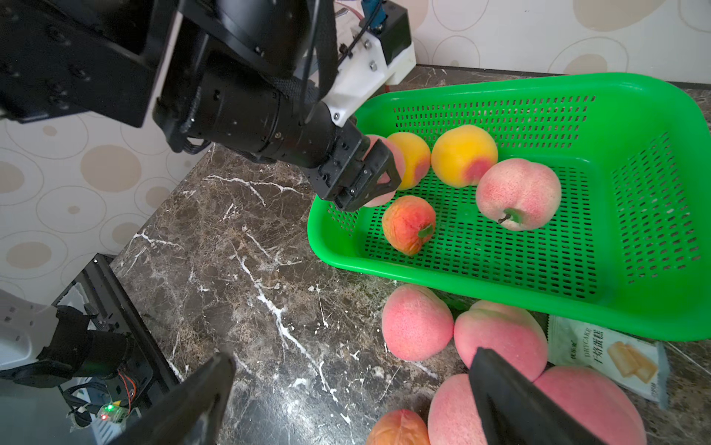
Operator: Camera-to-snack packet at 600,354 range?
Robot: 9.4 in
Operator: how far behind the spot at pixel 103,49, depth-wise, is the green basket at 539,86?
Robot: 7.8 in
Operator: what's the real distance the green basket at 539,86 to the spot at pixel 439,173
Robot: 5.8 in
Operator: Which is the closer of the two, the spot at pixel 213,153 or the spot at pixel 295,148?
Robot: The spot at pixel 295,148
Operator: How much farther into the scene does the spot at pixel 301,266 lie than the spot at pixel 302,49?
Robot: 10.6 in
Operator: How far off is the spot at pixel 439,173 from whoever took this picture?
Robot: 13.7 in
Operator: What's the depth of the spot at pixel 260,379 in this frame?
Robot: 13.7 in
